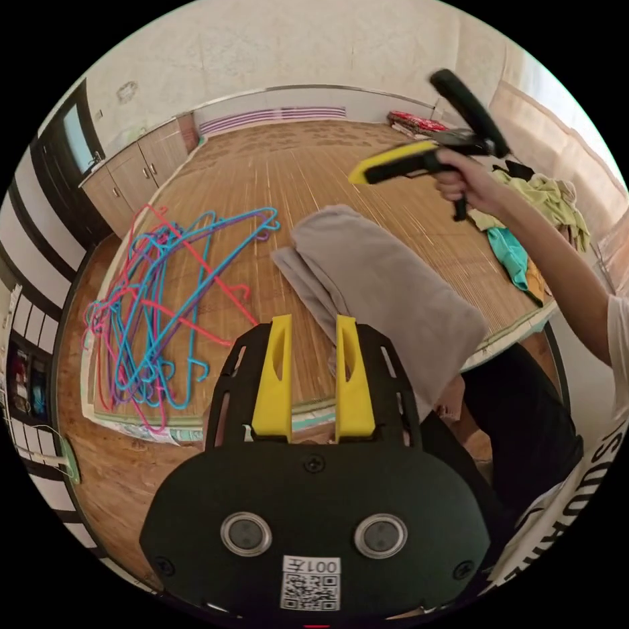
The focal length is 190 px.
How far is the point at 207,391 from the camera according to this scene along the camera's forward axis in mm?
238

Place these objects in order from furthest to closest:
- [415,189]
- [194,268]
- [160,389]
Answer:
[415,189] > [194,268] > [160,389]

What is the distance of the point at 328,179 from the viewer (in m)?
0.50

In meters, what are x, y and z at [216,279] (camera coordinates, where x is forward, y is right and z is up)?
(0.293, -0.165, 0.060)

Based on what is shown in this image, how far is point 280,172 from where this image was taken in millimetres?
540

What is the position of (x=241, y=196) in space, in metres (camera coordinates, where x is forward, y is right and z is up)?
(0.466, -0.215, 0.342)

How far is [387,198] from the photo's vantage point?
1.493 feet

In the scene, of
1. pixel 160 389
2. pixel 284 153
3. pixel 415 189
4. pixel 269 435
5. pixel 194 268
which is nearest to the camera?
pixel 269 435

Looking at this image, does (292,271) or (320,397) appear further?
(292,271)

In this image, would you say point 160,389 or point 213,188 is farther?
point 213,188

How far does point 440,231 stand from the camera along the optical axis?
395 millimetres

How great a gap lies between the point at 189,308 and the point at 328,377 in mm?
253

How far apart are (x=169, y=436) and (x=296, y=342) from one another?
0.27 metres

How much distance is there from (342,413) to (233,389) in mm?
47

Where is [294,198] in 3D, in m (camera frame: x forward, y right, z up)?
(0.446, -0.056, 0.308)

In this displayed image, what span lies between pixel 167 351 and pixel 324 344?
0.877 feet

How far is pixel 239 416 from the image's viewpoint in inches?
2.52

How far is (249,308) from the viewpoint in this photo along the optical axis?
29.8 centimetres

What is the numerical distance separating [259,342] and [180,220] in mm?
576

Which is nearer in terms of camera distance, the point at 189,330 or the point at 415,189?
the point at 189,330

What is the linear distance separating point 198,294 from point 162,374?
0.15 metres

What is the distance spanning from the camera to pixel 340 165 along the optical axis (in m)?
0.57

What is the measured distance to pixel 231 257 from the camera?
0.33m
